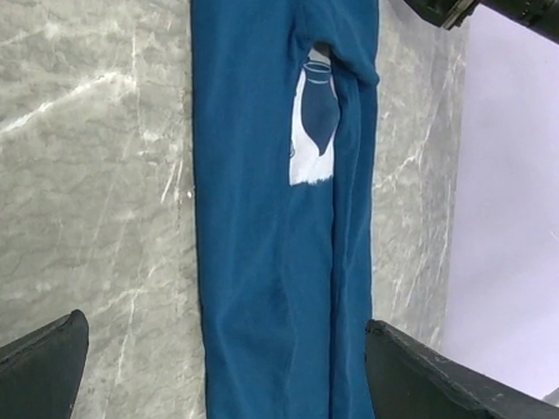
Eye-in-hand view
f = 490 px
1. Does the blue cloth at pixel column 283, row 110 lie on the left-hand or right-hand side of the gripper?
My answer: right.
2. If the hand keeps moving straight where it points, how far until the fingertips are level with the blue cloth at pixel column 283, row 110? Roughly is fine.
Around 9 in forward.
